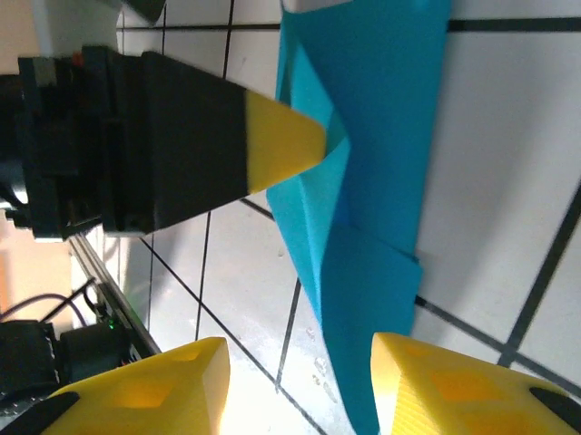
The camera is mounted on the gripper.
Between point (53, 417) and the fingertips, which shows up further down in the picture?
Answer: Point (53, 417) is further down in the picture.
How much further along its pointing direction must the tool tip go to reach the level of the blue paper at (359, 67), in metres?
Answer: Moving straight along its axis, the tool tip reaches the level of the blue paper at (359, 67) after 0.10 metres.
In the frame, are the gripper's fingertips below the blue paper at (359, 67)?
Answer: Yes.
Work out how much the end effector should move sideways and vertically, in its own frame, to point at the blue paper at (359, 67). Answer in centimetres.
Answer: The sideways and vertical offset from the gripper's axis to the blue paper at (359, 67) is 3 centimetres right and 6 centimetres up.
